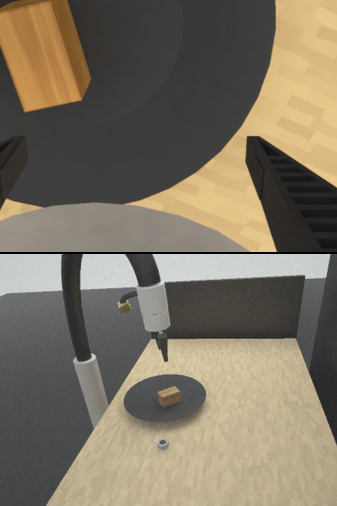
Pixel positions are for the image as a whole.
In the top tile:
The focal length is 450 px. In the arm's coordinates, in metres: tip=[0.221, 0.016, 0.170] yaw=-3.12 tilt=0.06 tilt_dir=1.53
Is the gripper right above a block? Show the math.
Block: at (42, 50)
Spot straight below the gripper: (149, 50)
Error right in the picture ≈ -0.056 m
Error up in the picture ≈ 0.011 m
Picture right, in the arm's axes = (cos(yaw), sin(yaw)) = (cos(-3.12), sin(-3.12)) = (-1.000, -0.022)
Picture up, in the arm's axes = (-sin(yaw), cos(yaw)) = (0.022, -1.000)
Move = error right × picture right + error up × picture up = -0.056 × (-1.000, -0.022) + 0.011 × (0.022, -1.000) = (0.056, -0.010) m
Goal = tip + move = (0.221, 0.016) + (0.056, -0.010) = (0.277, 0.006) m
Length of the move = √(0.056² + (-0.010)²) = 0.057 m
Lined up (within 0.02 m)? 0.057 ≥ 0.02, so no
